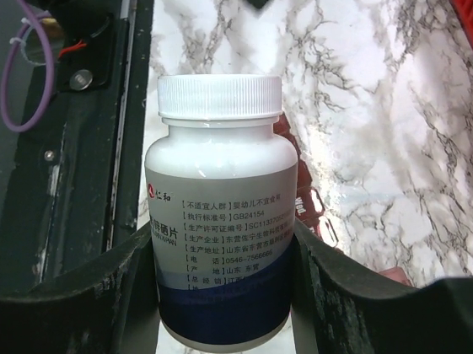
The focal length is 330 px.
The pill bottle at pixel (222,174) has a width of 4.5 centimetres.
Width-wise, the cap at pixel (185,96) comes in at 1.2 centimetres.
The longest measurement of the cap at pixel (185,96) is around 3.6 centimetres.
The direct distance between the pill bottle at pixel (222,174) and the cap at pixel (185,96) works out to 2.3 centimetres.
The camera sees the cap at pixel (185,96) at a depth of 8.9 centimetres.
